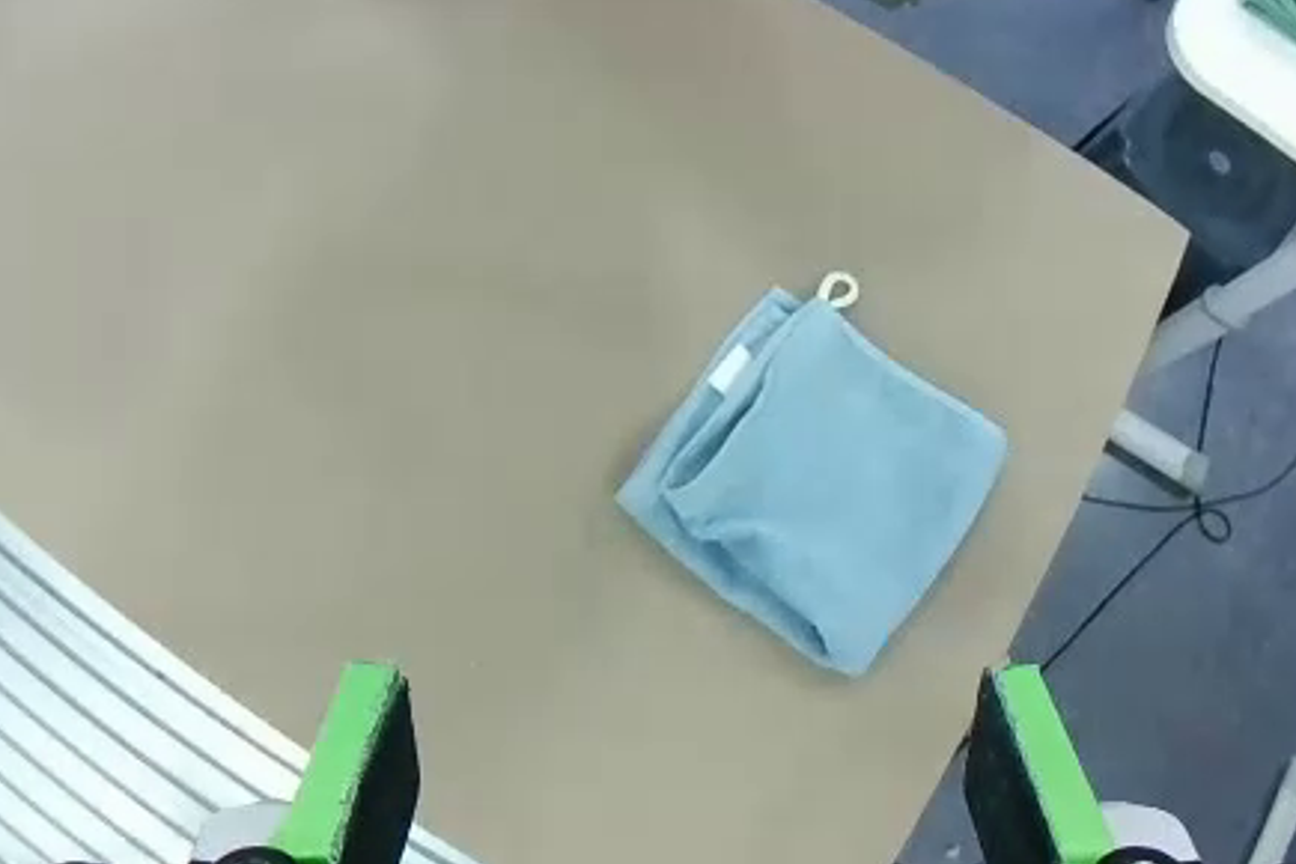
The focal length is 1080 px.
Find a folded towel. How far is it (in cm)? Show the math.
Location: (817, 510)
Edge pixels: (694, 386), (939, 570)
Size in the image = sqrt((939 - 694)^2 + (570 - 386)^2) = 306 px
True size: about 18.1 cm
Distance from the camera = focal length * true size / size in the image = 1080 * 18.1 / 306 = 63.9 cm
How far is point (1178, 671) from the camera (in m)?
1.559
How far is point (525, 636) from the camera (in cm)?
60.1
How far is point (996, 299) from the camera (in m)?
0.692
